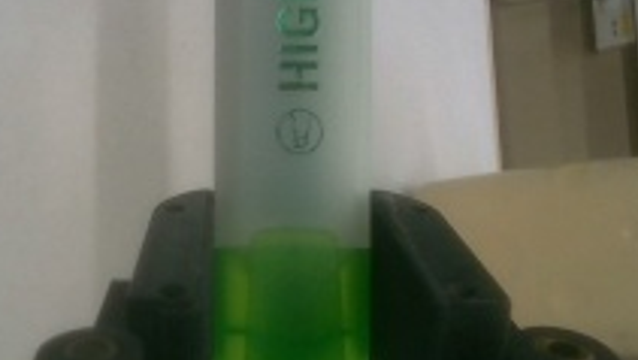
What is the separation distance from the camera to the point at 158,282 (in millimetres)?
74

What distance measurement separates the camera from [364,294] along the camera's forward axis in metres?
0.09

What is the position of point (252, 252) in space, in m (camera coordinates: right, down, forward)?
(-0.009, 0.009, 0.083)

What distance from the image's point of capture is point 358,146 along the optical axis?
0.287 feet

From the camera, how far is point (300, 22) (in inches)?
3.39

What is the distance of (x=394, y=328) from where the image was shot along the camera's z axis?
8.3 centimetres

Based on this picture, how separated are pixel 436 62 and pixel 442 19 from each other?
0.122 ft

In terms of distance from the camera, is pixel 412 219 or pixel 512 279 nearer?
pixel 412 219

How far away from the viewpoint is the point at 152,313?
0.228 ft

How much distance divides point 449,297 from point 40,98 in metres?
0.12

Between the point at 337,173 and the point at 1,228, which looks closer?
the point at 337,173

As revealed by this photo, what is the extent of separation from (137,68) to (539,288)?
203 millimetres

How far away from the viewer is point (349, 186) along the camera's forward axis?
0.09m

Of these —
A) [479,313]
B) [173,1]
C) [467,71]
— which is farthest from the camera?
[467,71]

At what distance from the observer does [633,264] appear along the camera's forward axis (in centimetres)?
28.3

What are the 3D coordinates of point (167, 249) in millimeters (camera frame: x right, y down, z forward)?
(-19, 9, 82)

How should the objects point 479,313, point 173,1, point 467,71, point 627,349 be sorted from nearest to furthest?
1. point 479,313
2. point 173,1
3. point 627,349
4. point 467,71

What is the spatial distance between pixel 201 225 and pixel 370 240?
0.02 metres

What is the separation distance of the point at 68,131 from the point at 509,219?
21.2 cm

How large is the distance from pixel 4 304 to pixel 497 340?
0.370 ft

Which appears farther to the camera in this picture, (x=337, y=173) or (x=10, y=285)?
(x=10, y=285)

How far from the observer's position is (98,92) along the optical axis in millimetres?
172

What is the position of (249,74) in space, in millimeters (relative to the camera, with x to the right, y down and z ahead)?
(-9, -14, 86)
